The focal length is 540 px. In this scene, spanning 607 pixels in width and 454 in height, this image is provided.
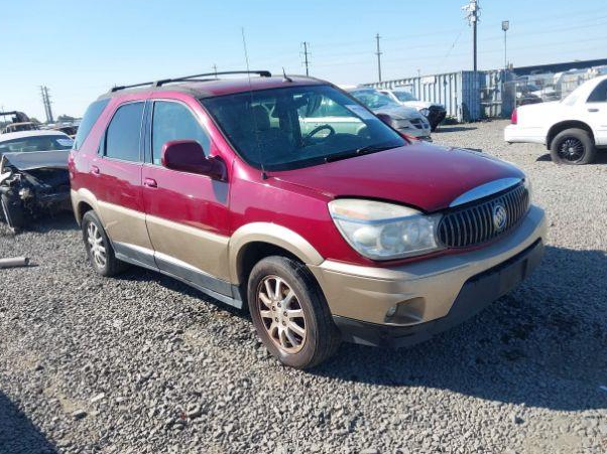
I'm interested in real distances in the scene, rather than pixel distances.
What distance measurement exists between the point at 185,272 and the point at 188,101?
1332 mm

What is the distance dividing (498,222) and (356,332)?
112 centimetres

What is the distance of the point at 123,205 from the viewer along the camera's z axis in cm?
484

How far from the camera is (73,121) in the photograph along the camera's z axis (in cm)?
3828

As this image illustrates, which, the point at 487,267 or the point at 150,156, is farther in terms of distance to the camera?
the point at 150,156

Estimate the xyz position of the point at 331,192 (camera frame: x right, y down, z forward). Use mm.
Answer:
(161, -199, 3144)

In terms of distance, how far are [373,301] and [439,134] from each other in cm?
1820

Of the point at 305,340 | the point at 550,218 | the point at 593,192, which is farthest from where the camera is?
the point at 593,192

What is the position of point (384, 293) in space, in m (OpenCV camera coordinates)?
(0.44, 0.36, 2.93)

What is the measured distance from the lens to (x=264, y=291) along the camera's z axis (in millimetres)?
3645

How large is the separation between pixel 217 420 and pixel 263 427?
0.30 m

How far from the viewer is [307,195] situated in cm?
319

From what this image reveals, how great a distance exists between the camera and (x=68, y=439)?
309cm

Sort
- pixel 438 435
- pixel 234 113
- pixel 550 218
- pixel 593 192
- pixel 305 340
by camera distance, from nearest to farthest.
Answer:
1. pixel 438 435
2. pixel 305 340
3. pixel 234 113
4. pixel 550 218
5. pixel 593 192

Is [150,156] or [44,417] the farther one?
[150,156]

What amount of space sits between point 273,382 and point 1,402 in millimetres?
1800

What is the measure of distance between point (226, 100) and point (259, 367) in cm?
199

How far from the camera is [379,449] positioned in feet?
9.24

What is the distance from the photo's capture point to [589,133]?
1020 cm

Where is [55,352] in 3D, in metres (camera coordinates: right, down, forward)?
(-1.92, 0.98, 4.17)

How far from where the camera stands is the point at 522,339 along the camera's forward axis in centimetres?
373

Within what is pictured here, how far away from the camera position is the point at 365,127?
4473 millimetres

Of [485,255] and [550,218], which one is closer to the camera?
[485,255]
